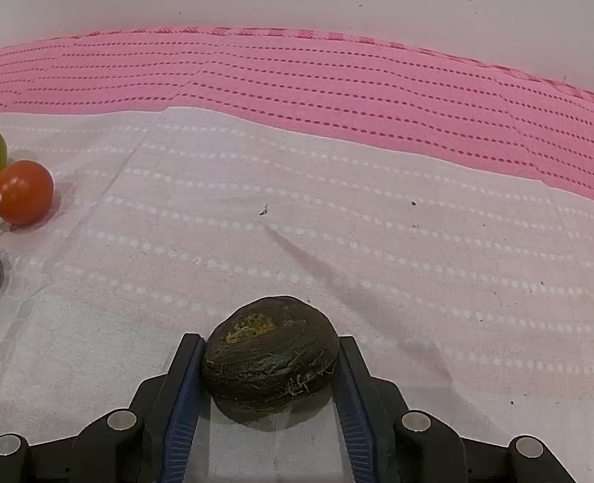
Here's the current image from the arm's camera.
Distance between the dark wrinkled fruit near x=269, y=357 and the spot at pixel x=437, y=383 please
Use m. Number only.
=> 0.07
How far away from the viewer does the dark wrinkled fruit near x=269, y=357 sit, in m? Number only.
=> 0.10
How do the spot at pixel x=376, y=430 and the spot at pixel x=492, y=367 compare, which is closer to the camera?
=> spot at pixel x=376, y=430
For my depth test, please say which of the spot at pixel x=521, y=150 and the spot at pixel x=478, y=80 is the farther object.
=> spot at pixel x=478, y=80
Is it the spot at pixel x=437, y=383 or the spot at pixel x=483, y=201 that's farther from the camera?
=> spot at pixel x=483, y=201
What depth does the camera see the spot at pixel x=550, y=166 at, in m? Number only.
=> 0.22
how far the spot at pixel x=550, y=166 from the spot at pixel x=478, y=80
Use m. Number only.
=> 0.10
